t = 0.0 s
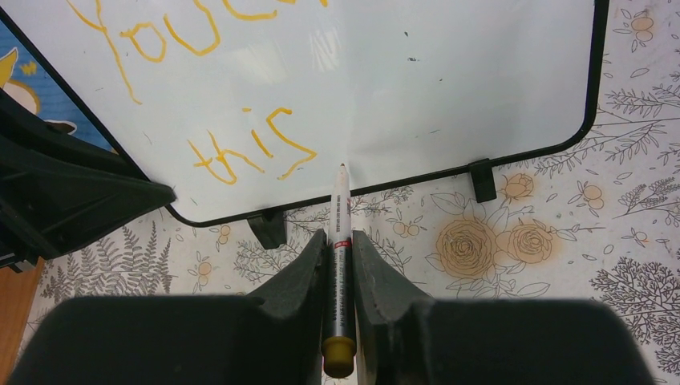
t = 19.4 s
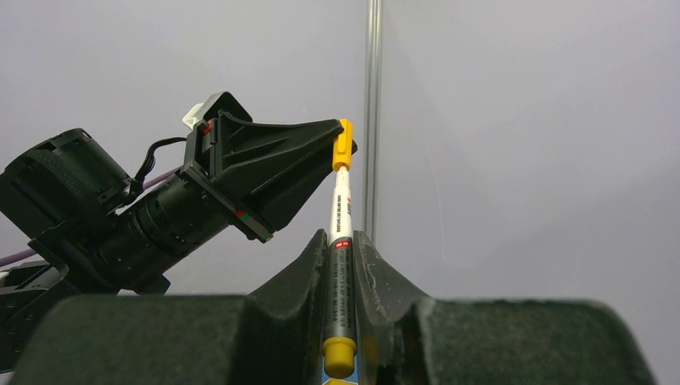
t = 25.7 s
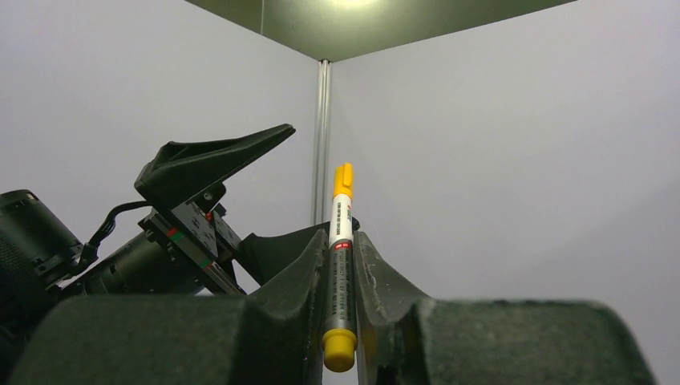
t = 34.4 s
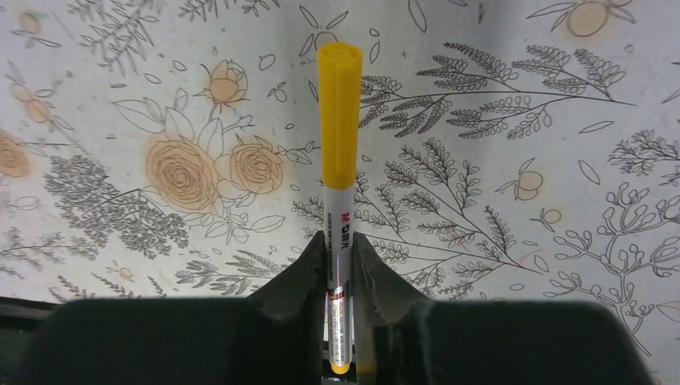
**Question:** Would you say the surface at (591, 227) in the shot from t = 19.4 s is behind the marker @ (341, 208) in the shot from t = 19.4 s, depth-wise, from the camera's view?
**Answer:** Yes

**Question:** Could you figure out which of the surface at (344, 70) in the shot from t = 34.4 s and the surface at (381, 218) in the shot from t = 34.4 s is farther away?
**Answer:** The surface at (381, 218) in the shot from t = 34.4 s

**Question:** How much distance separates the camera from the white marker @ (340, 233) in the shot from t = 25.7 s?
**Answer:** Approximately 14.7 cm

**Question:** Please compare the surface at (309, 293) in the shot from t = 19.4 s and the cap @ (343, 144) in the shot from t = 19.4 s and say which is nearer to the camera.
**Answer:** The surface at (309, 293) in the shot from t = 19.4 s

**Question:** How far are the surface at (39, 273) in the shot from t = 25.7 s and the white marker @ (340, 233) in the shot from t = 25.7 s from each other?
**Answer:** Approximately 19.0 cm

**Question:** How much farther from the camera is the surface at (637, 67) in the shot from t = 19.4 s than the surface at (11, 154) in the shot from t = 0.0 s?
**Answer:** 35.2 cm

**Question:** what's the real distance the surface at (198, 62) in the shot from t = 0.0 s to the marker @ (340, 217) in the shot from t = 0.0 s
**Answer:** Approximately 12.3 cm

